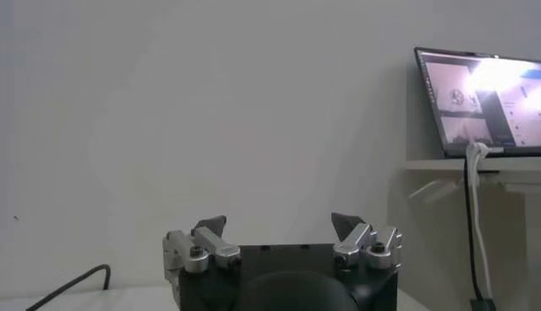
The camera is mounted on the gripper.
depth check: the spot at pixel column 500, row 162 beyond the spot at pixel column 147, row 82?
[1] Yes [2] No
2
depth check: the spot at pixel column 423, row 79 beyond the spot at pixel column 112, row 230?
[1] No [2] Yes
2
What's the distance to the spot at pixel column 228, row 187 from the camera position?
[1] 540 millimetres [2] 1051 millimetres
1
Give me the range from the camera to the spot at pixel column 178, row 44.
[1] 1383 millimetres [2] 851 millimetres [3] 524 millimetres
3
How far is the spot at pixel column 215, row 197 from where the picture was taken?
[1] 859 millimetres [2] 535 millimetres
2
In three-dimensional space, how far apart are the spot at pixel column 228, row 187 and the spot at pixel column 112, row 230?
[1] 661 millimetres [2] 219 millimetres [3] 380 millimetres
2
